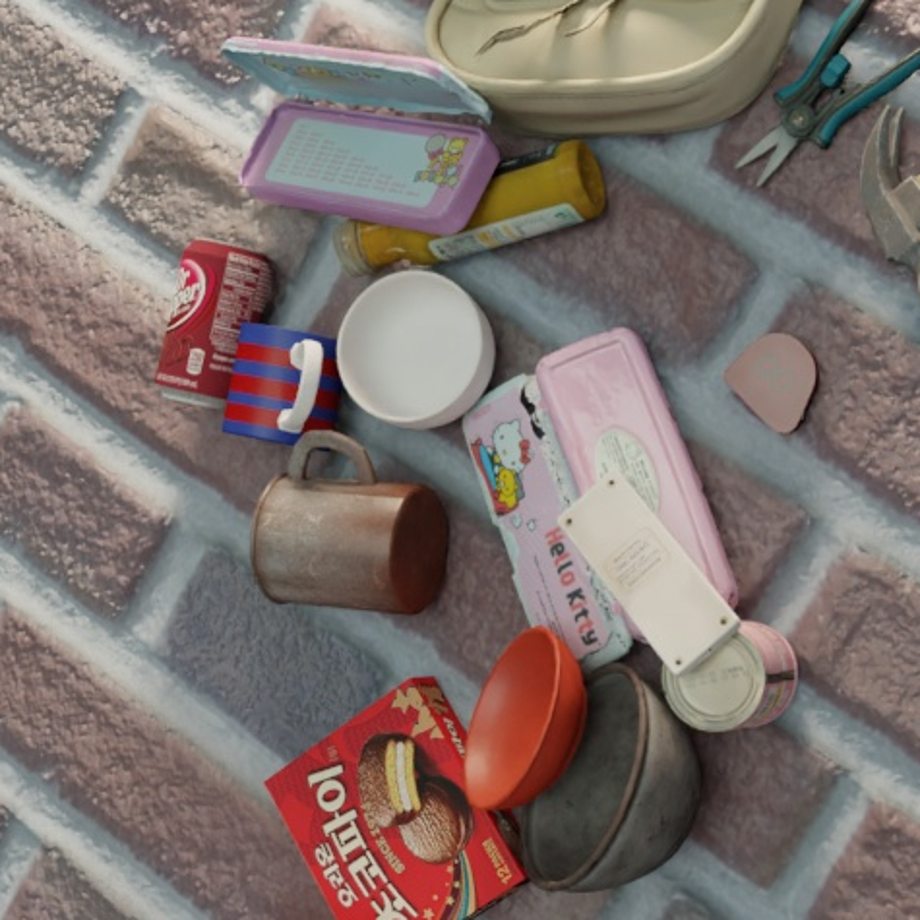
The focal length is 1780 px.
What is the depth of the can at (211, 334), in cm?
125.1
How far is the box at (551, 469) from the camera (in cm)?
114.6
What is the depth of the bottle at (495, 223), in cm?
119.2
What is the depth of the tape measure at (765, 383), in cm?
112.3
